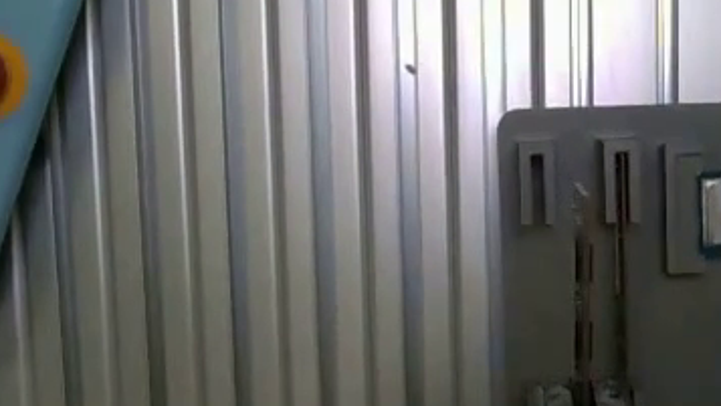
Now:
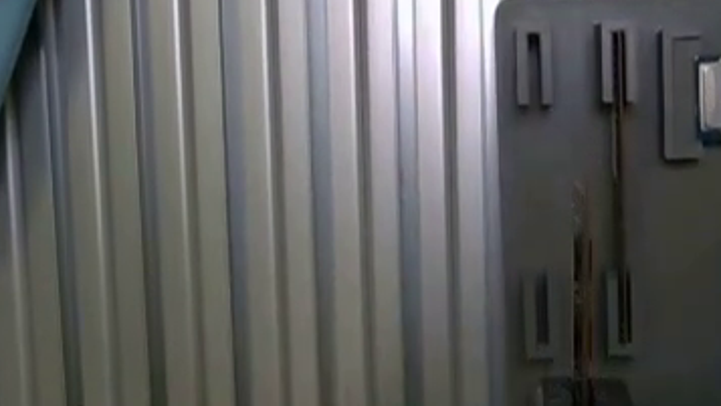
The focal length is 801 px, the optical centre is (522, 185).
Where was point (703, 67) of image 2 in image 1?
[706, 183]
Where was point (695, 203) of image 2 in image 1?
[698, 312]
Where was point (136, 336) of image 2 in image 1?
out of view
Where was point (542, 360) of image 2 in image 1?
out of view
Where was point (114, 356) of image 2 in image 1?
out of view
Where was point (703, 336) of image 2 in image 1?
out of view
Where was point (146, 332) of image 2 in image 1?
out of view
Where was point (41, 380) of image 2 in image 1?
out of view
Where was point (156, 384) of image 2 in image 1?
out of view
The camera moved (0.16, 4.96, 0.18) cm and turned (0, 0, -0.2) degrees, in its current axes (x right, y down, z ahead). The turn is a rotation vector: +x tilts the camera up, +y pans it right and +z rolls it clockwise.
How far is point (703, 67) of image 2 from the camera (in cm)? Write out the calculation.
In image 1: (706, 183)
Lens distortion: small
Corrected for the turn = (706, 183) rotated by (0, 0, 0.2) degrees = (706, 184)
Disparity in y = 184 - 67 = 117 px
Pixels from centre = 184 - 185 = -1 px
Depth = (focal length * move down - pixels from centre * move ahead) / disparity = (801 * 4.96 - (-1) * 0.18) / 117 = (3972.96 - (-0.18)) / 117 = 3973.14 / 117 = 34.0 cm
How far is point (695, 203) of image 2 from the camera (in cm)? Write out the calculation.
In image 1: (698, 312)
Lens distortion: small
Corrected for the turn = (698, 312) rotated by (0, 0, 0.2) degrees = (698, 313)
Disparity in y = 313 - 203 = 110 px
Pixels from centre = 313 - 185 = 128 px
Depth = (focal length * move down - pixels from centre * move ahead) / disparity = (801 * 4.96 - 128 * 0.18) / 110 = (3972.96 - 23.04) / 110 = 3949.92 / 110 = 35.9 cm
